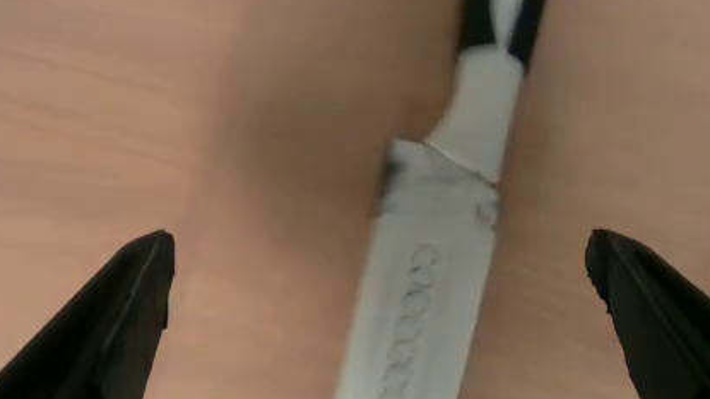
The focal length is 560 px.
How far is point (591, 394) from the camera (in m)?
0.20
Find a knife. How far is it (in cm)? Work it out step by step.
Position in the image: (423, 281)
Endpoints: (374, 238), (489, 263)
Size in the image = √((489 − 374)² + (263 − 238)²) = 118 px
Actual size ≈ 4.3 cm
Distance from the camera = focal length × actual size ÷ size in the image = 560 × 4.3 ÷ 118 = 20.4 cm
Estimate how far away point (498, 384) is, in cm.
20.6
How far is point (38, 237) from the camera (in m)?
0.22
